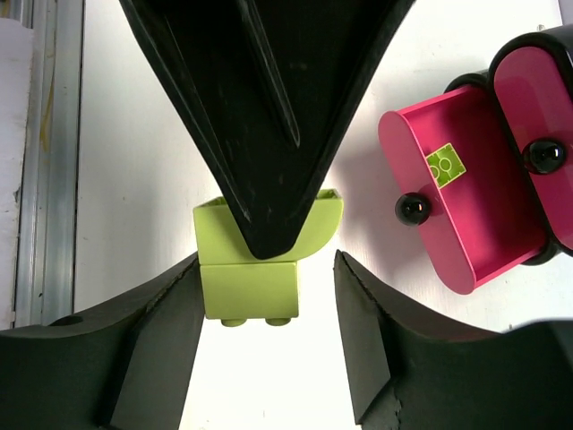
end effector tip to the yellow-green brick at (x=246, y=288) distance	3.3 cm.
